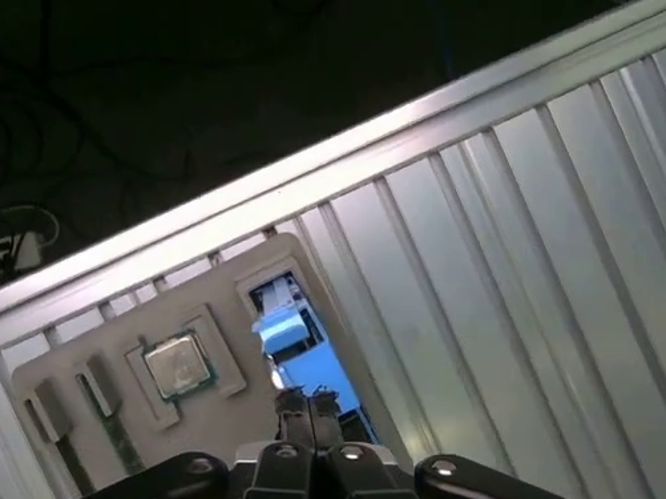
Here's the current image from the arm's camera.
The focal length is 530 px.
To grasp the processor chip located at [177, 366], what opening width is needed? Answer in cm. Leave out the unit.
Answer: 3.3
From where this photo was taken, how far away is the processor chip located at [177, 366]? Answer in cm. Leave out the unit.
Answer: 32.2
